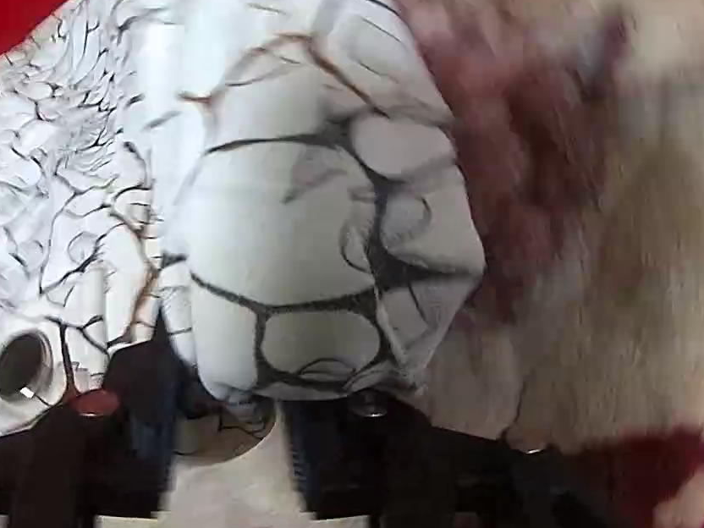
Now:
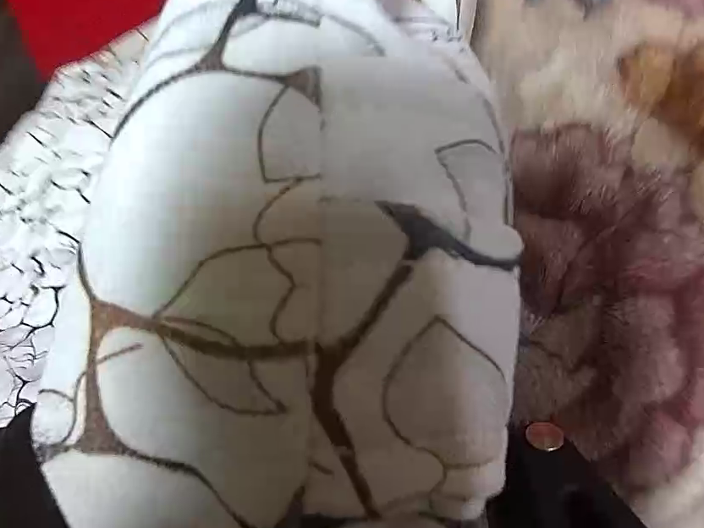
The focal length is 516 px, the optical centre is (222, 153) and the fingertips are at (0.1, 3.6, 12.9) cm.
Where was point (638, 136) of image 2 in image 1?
out of view
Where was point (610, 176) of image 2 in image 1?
[436, 14]
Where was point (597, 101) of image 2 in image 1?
out of view
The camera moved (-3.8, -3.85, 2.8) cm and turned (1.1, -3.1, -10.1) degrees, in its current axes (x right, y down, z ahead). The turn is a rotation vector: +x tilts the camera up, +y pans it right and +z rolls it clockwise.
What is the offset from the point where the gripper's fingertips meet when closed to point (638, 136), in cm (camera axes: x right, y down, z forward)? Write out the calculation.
In image 1: out of view, so can't triangulate
Depth ≈ 13.2 cm
Right of the camera ≈ 14.0 cm
Down from the camera ≈ -0.6 cm
Offset = (right, down, depth) - fingertips = (14.0, -0.6, 13.2) - (0.1, 3.6, 12.9) = (13.9, -4.2, 0.3) cm
Between the fingers? no
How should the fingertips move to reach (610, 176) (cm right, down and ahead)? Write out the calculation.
In image 1: (436, 14)
Lens distortion: too large to triangulate
Depth ≈ 13.4 cm
Right of the camera ≈ 12.7 cm
Down from the camera ≈ 0.7 cm
Offset = (right, down, depth) - fingertips = (12.7, 0.7, 13.4) - (0.1, 3.6, 12.9) = (12.6, -2.9, 0.5) cm
Between the fingers? no
